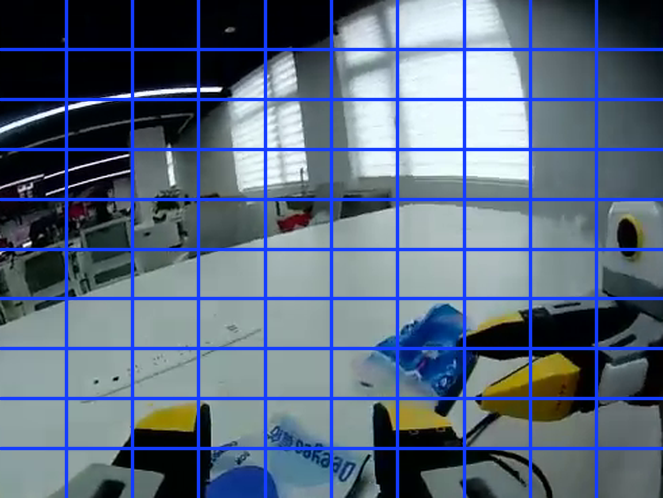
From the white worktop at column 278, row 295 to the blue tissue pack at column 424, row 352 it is 0.34 m.
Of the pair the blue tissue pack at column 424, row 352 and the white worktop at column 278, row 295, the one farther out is the white worktop.
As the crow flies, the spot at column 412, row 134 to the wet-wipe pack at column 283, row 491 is 2.51 m.
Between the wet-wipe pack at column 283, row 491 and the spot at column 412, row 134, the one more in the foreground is the wet-wipe pack at column 283, row 491.
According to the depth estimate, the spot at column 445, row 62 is 1.80 m from the camera.
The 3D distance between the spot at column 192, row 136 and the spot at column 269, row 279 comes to 6.37 m.
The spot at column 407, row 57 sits 2.02 m from the camera.
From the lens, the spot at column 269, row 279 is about 0.63 m away.
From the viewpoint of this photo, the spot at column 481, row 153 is 1.84 m away.
